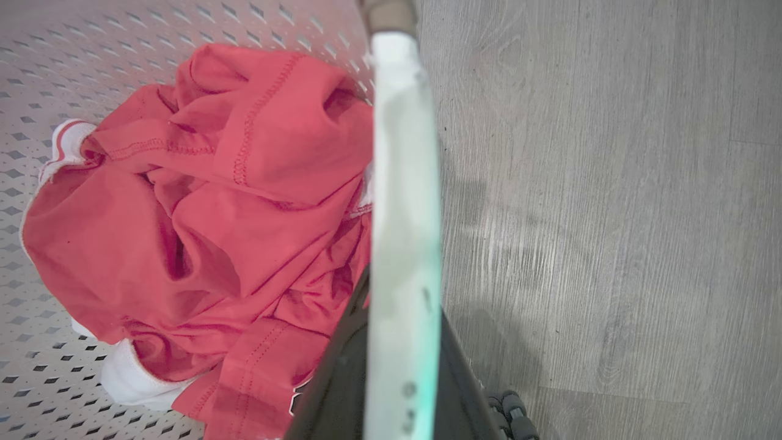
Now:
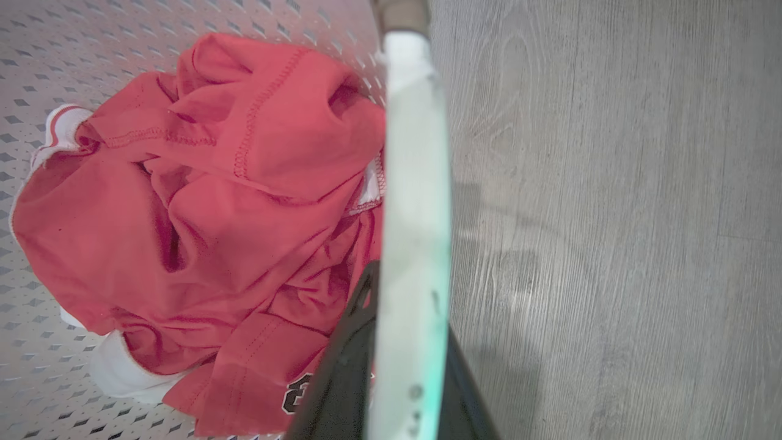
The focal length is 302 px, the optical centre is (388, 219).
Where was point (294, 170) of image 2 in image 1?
moved
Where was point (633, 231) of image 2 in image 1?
[643, 138]
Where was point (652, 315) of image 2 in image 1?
[664, 221]
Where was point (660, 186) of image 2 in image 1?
[669, 92]
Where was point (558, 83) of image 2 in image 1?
out of view
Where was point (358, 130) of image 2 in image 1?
moved
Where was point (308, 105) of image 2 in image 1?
moved
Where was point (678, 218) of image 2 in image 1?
[688, 123]
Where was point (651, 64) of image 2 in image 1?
out of view
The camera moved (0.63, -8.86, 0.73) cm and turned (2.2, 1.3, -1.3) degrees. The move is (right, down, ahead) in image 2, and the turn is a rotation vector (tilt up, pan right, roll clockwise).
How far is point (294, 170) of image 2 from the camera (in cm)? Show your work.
Match in image 1: it moved, so can't triangulate
Estimated depth: about 12.8 cm
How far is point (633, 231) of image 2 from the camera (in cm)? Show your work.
Match in image 1: (643, 138)
Lens distortion: too large to triangulate
Estimated depth: about 34.0 cm
